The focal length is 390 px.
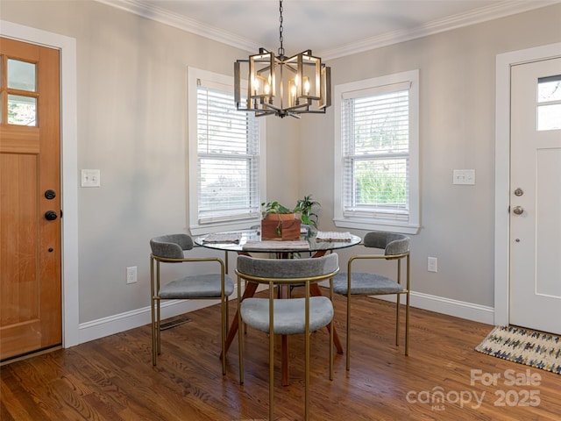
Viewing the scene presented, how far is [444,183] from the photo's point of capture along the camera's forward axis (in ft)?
11.0

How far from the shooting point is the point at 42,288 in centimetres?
258

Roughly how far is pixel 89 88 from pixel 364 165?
8.28 feet

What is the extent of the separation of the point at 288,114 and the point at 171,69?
1.37m

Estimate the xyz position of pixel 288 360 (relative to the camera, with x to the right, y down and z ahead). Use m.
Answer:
(0.05, 0.94, 2.46)

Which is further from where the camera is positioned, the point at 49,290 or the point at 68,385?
the point at 49,290

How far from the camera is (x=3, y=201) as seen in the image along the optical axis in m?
2.41

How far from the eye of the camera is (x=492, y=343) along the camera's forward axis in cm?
273

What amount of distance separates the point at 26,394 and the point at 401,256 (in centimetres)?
227

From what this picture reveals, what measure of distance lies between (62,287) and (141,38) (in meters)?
1.95

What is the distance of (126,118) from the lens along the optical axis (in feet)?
9.78

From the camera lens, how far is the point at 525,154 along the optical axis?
294 centimetres

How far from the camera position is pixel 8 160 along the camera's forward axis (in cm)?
242

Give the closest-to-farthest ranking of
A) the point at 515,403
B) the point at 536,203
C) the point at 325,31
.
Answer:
the point at 515,403 → the point at 536,203 → the point at 325,31

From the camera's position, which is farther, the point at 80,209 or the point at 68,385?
the point at 80,209

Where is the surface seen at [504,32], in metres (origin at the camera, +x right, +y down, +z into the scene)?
(1.73, -1.38, 3.00)

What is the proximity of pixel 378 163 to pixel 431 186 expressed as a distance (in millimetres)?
596

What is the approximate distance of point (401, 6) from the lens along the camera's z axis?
3033mm

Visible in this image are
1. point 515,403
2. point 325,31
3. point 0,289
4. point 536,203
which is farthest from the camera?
point 325,31

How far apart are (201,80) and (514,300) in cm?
316

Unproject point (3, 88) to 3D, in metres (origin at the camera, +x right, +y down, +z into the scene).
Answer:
(-1.70, -0.75, 2.39)

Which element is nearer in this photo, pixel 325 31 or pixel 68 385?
pixel 68 385

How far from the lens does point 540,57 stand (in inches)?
112
